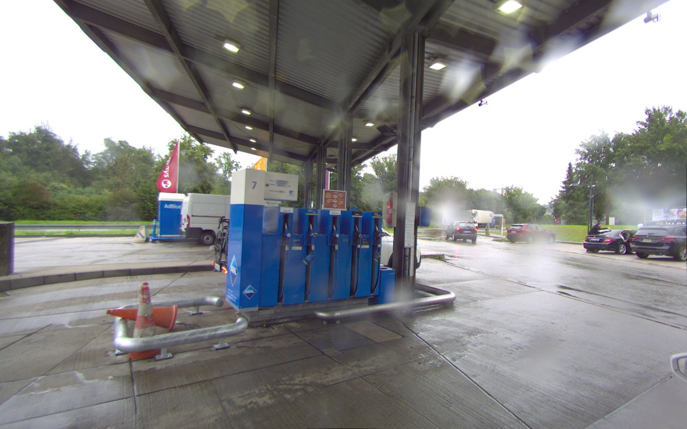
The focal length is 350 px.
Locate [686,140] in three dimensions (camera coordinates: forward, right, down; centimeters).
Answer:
(4621, 4468, -970)

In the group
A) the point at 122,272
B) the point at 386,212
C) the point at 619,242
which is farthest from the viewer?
the point at 619,242

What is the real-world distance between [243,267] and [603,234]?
873 inches

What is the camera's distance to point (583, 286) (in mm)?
8096

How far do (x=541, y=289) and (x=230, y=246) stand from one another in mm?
6434

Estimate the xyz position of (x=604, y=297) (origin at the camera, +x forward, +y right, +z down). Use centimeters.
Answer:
(682, 500, 150)

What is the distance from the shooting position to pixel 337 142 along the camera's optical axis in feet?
39.7

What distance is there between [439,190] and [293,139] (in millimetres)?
61287

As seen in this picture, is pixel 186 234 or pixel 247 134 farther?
pixel 247 134

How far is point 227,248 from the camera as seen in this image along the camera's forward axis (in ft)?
14.8

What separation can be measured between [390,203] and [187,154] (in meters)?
39.8

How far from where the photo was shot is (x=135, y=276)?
302 inches

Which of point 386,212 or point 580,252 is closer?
point 386,212

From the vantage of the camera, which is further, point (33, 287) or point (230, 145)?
point (230, 145)

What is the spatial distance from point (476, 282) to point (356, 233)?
3.96m

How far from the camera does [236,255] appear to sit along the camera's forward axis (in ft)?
14.9

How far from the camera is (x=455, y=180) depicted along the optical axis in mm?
78735

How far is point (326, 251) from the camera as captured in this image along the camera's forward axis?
5307mm

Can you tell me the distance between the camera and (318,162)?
17.8 m

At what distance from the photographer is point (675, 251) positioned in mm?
16471

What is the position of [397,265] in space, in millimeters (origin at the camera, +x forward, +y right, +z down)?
(6468, 947, 861)

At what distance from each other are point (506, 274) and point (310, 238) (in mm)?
6536

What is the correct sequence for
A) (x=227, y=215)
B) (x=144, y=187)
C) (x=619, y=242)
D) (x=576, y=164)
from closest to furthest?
(x=227, y=215) < (x=619, y=242) < (x=144, y=187) < (x=576, y=164)
